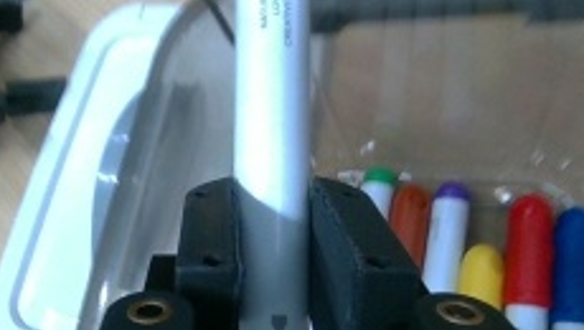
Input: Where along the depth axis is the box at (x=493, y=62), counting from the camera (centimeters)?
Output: 20.3 centimeters
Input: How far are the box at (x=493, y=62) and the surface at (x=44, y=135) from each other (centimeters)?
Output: 28.3 centimeters
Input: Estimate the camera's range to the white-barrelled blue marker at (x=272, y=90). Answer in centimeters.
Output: 10.4 centimeters
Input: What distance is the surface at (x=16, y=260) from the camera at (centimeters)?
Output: 31.3 centimeters
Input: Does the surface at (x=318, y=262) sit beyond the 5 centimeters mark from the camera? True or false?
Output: True
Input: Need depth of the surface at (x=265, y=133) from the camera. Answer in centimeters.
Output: 10.2 centimeters
